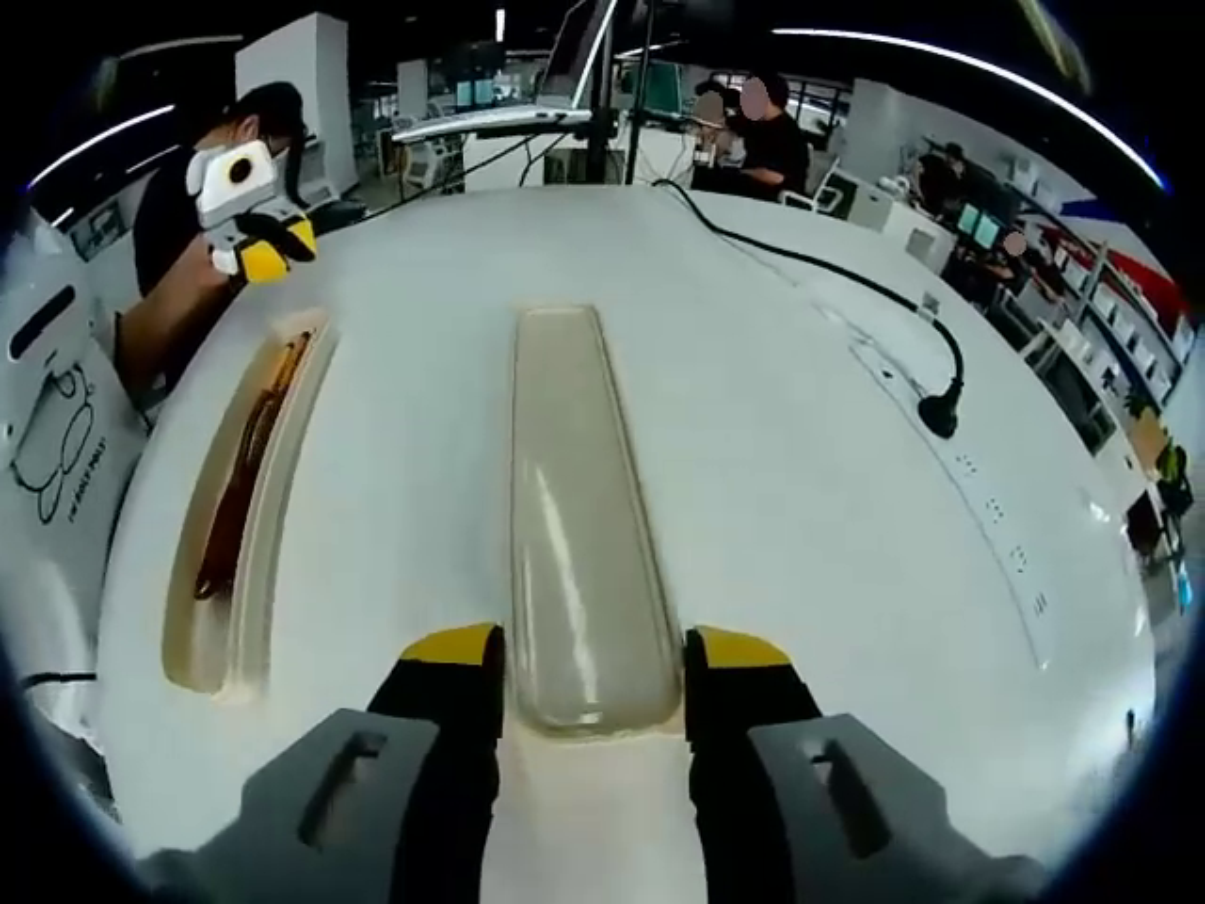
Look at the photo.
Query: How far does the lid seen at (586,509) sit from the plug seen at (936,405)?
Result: 0.267 m
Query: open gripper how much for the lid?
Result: 0.051 m
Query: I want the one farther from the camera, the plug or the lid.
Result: The plug
